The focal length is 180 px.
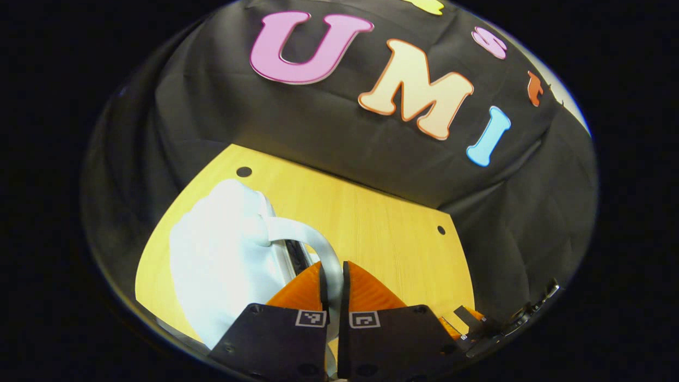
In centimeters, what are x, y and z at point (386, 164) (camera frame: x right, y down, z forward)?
(16.2, -10.3, 58.2)

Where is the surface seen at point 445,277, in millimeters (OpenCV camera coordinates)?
(392, 358, 481)

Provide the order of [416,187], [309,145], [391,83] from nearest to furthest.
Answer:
[391,83]
[309,145]
[416,187]

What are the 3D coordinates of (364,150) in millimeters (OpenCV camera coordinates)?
(81, -150, 545)

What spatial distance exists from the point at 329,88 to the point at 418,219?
0.629 meters

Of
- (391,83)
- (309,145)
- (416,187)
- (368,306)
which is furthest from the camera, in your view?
(416,187)

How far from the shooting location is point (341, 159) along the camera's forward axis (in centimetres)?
58.4

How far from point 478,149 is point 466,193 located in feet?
0.782

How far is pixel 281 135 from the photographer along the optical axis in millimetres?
530

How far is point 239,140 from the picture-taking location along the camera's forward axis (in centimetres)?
55.0

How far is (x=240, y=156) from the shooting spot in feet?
1.821

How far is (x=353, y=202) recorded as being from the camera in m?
0.594

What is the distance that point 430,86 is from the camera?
14.09 inches

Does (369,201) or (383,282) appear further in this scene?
(369,201)

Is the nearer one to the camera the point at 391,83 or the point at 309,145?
the point at 391,83

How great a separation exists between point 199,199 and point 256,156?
0.929ft

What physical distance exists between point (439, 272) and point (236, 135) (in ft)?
3.069

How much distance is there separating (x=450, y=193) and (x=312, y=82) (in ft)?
2.291

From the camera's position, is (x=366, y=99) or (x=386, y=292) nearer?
(x=386, y=292)

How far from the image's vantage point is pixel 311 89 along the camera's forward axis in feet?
1.300

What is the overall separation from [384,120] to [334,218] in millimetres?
364

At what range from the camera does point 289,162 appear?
62.3 centimetres

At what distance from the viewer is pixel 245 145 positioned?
22.31 inches
